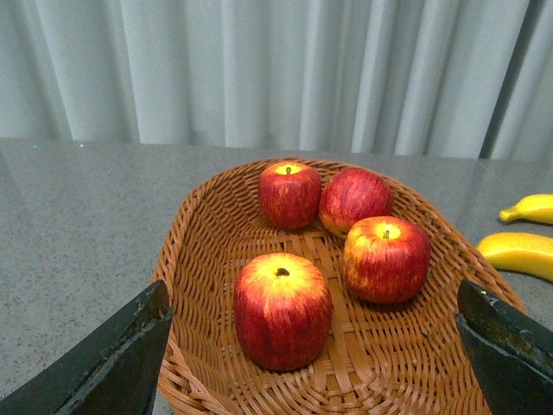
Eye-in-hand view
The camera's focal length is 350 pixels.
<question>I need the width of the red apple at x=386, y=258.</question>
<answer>Somewhere near 64mm.</answer>
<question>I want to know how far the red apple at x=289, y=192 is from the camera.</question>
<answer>Around 340mm.</answer>
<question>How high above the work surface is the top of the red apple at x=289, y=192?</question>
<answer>It reaches 84mm.</answer>
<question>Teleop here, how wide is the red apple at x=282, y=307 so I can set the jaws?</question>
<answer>I'd say 63mm.</answer>
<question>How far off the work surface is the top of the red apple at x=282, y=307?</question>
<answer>It reaches 77mm.</answer>
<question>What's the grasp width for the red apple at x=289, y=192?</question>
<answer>Close to 63mm.</answer>
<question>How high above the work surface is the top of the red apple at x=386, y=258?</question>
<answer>It reaches 79mm.</answer>
